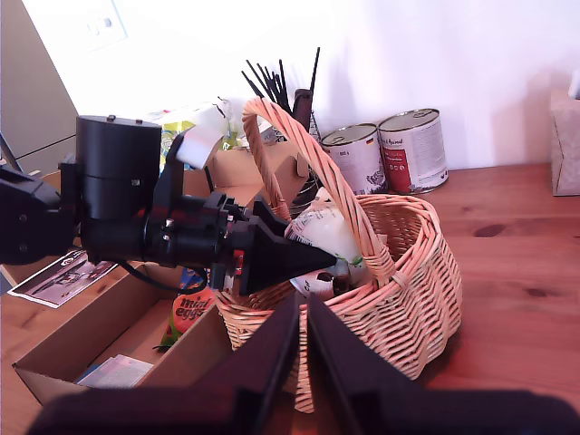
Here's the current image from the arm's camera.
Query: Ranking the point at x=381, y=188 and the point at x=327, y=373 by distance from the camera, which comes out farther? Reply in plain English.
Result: The point at x=381, y=188 is further away.
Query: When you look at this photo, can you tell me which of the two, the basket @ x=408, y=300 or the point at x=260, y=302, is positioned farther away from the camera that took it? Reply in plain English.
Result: The point at x=260, y=302 is the farther one.
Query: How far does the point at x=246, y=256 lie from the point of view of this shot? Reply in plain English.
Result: It's 31.0 centimetres away.
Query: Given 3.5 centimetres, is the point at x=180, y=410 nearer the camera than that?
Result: no
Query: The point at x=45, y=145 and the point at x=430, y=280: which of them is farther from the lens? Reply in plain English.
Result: The more distant is the point at x=45, y=145.
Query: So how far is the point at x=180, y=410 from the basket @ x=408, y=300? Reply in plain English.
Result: approx 27.5 centimetres
